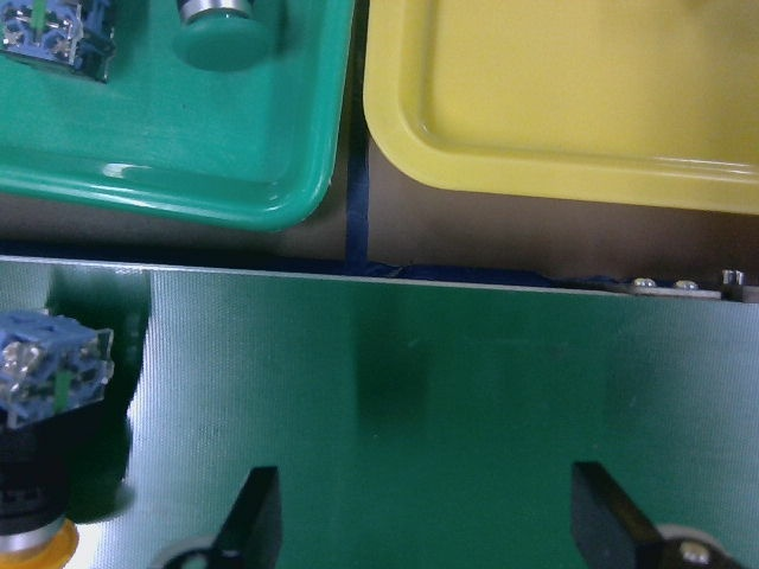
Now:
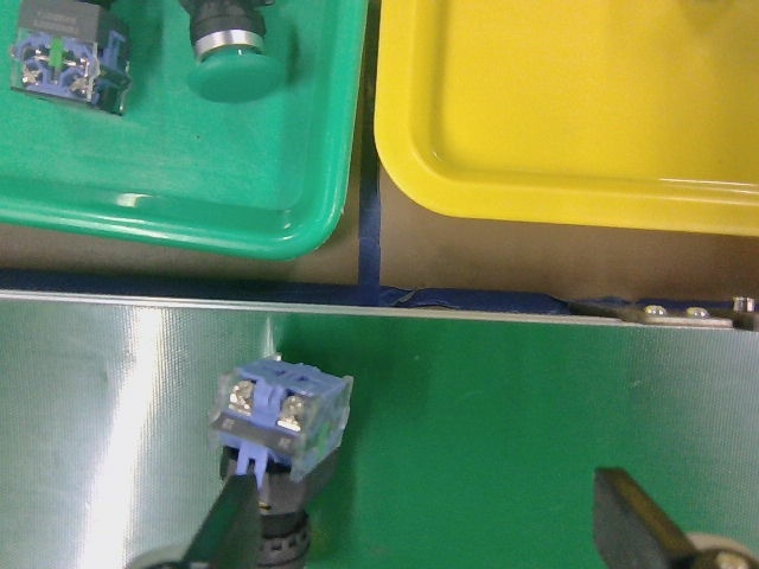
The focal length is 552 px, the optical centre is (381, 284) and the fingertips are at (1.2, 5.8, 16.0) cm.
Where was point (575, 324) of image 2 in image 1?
[564, 293]
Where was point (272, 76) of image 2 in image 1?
[260, 43]
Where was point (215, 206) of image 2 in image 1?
[200, 177]
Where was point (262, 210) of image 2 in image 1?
[249, 182]
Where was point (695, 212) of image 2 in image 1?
[687, 189]
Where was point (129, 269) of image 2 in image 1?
[111, 240]
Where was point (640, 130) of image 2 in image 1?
[631, 109]
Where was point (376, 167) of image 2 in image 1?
[365, 140]
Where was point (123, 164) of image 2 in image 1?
[107, 133]
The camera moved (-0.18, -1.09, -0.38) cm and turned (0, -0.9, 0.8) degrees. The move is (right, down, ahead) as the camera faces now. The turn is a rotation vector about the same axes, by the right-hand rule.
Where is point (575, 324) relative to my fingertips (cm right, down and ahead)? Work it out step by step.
In image 1: (564, 293)
Lens distortion: small
Corrected for the turn = (564, 293) rotated by (0, 0.9, -0.8) degrees = (574, 290)
Parallax in y = 290 - 324 = -34 px
Pixels from centre = 290 - 284 = 6 px
Depth = (focal length * move down - pixels from centre * move ahead) / parallax = (552 * (-1.09) - 6 * (-0.38)) / (-34) = (-601.68 - (-2.28)) / (-34) = -599.4 / (-34) = 17.6 cm
Right of the camera = (x - centre x) * depth / focal length = (575 - 381) * 17.6 / 552 = 6.2 cm
Down from the camera = (y - centre y) * depth / focal length = (324 - 284) * 17.6 / 552 = 1.3 cm
Offset = (right, down, depth) - fingertips = (6.2, 1.3, 17.6) - (1.2, 5.8, 16.0) = (5.0, -4.5, 1.6) cm
Between the fingers? no
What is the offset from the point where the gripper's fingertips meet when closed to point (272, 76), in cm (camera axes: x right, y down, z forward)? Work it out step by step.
In image 1: (260, 43)
Lens distortion: small
Corrected for the turn = (260, 43) rotated by (0, 0.9, -0.8) degrees = (266, 45)
Parallax in y = 45 - 76 = -31 px
Pixels from centre = 45 - 284 = -239 px
Depth = (focal length * move down - pixels from centre * move ahead) / parallax = (552 * (-1.09) - (-239) * (-0.38)) / (-31) = (-601.68 - 90.82) / (-31) = -692.5 / (-31) = 22.3 cm
Right of the camera = (x - centre x) * depth / focal length = (272 - 381) * 22.3 / 552 = -4.4 cm
Down from the camera = (y - centre y) * depth / focal length = (76 - 284) * 22.3 / 552 = -8.4 cm
Offset = (right, down, depth) - fingertips = (-4.4, -8.4, 22.3) - (1.2, 5.8, 16.0) = (-5.6, -14.2, 6.3) cm
Between the fingers? no
